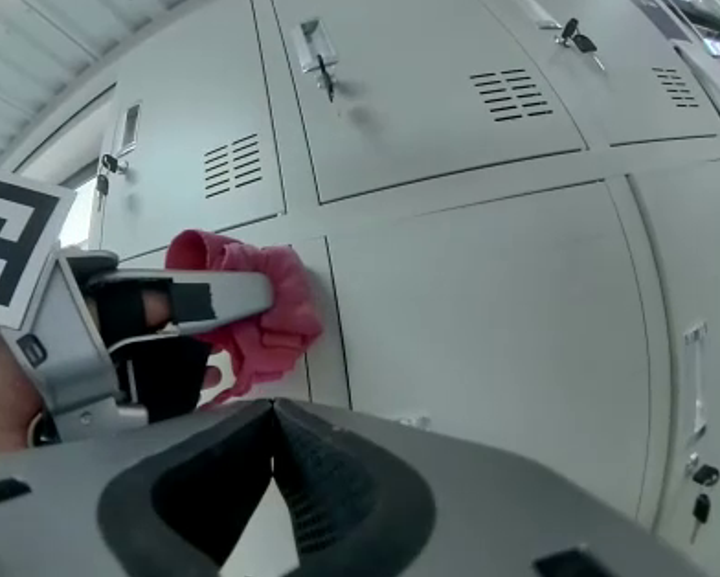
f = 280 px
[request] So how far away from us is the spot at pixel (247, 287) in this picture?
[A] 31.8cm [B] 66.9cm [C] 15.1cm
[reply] C
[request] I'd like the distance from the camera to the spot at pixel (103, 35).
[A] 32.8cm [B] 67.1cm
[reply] B
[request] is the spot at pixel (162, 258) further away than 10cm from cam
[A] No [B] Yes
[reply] B
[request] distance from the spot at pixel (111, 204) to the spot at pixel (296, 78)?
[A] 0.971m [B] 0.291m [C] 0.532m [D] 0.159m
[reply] B
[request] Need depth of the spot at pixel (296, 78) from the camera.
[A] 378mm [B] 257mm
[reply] B
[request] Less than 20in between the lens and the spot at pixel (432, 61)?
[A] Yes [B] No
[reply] A
